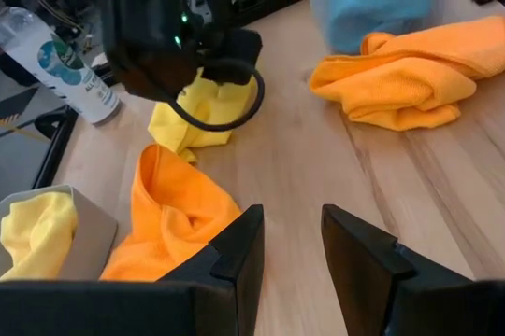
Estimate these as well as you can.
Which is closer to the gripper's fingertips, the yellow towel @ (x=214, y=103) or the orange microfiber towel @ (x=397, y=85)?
The orange microfiber towel.

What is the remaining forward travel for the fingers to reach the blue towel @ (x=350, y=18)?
31.6 cm.

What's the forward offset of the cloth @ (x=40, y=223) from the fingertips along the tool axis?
19.7 cm.

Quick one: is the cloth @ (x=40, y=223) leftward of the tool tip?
Yes.

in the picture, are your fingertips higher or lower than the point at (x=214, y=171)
Lower.

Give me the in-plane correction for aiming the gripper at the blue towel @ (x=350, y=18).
Right: 9.2 cm / up: 10.6 cm.

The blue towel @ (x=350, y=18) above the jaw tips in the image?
Yes.

